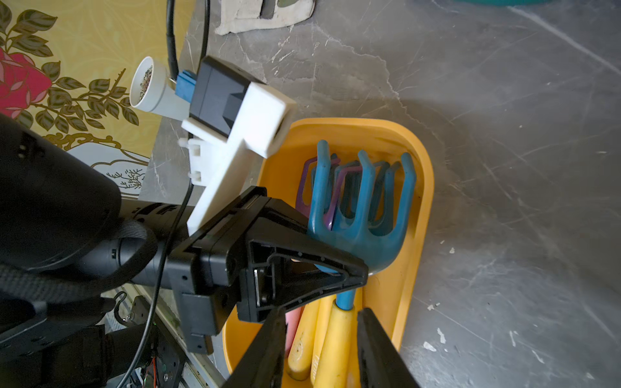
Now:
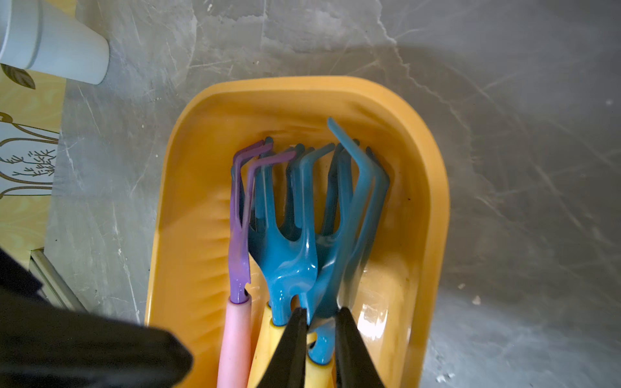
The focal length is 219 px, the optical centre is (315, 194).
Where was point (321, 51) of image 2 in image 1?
[351, 99]
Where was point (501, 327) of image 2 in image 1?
[468, 266]
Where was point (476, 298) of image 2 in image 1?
[452, 249]
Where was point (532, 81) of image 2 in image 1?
[478, 116]
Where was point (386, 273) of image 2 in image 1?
hidden
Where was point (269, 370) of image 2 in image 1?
on the gripper
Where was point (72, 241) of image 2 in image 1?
hidden
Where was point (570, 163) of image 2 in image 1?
[502, 161]
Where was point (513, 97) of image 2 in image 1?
[468, 125]
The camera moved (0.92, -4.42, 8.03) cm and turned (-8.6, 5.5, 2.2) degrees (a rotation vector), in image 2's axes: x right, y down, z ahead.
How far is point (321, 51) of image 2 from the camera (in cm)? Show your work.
In image 1: (351, 99)
Lens distortion: small, but non-square pixels can throw off triangulation
Estimated depth ≈ 17.1 cm
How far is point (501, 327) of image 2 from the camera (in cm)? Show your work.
In image 1: (468, 266)
Lens distortion: small, but non-square pixels can throw off triangulation
Estimated depth ≈ 11.8 cm
